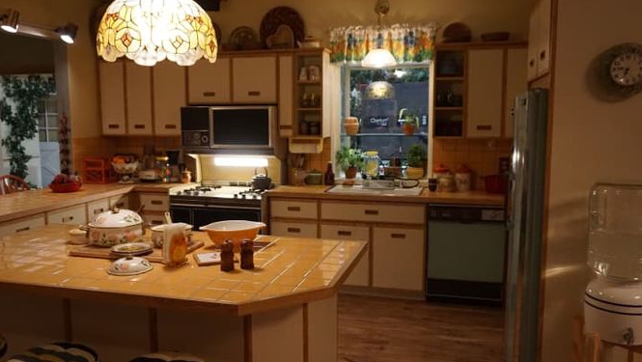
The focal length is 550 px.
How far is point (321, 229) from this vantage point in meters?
4.71

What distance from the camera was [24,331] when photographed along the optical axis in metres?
2.54

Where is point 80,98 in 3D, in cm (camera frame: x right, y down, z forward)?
(-232, -79, 530)

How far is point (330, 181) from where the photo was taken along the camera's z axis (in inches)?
203

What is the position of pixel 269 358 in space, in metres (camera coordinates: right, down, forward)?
(-0.20, 0.71, 2.19)

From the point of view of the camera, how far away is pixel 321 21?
5.16 m

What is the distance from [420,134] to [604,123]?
103 inches

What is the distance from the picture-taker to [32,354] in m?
2.11

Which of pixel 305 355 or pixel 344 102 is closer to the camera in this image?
pixel 305 355

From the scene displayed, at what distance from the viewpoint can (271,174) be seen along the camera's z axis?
533 cm

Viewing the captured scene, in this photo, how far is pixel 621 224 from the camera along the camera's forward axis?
266 cm

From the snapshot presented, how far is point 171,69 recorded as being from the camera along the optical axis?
17.1ft

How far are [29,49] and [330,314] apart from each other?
5199 millimetres

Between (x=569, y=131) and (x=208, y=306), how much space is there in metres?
1.90

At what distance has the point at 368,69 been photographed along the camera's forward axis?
5361 millimetres

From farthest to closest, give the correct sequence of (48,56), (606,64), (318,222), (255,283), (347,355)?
(48,56) > (318,222) > (347,355) > (606,64) > (255,283)

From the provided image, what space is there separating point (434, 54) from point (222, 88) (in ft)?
6.35

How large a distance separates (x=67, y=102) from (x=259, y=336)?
12.9 ft

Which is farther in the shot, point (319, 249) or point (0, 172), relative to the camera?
point (0, 172)

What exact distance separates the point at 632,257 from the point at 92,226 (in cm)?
258

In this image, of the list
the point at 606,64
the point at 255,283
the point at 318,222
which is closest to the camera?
the point at 255,283

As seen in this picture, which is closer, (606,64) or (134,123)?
(606,64)

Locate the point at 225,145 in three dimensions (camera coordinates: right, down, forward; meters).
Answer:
(-0.88, -0.33, 5.05)
